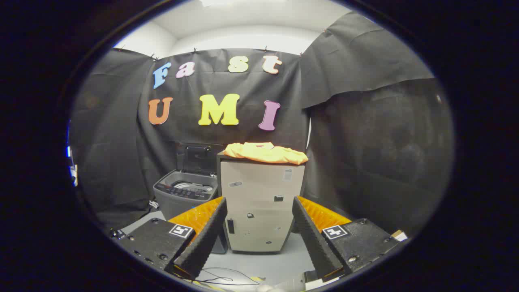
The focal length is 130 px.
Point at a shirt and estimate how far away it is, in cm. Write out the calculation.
Location: (265, 153)
Endpoints: (224, 149), (306, 155)
Size in pixels = sqrt((306 - 224)**2 + (155 - 149)**2) = 82 px
Physical size ~ 35.5 cm
Distance from the camera = focal length * physical size / size in pixels = 130 * 35.5 / 82 = 56.3 cm
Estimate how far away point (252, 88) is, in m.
1.034
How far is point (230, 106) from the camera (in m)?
1.047
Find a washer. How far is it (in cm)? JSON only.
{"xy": [184, 198], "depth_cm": 46.4}
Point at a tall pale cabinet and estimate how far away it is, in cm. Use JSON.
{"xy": [261, 207], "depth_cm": 55.4}
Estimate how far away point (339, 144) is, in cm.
69.7
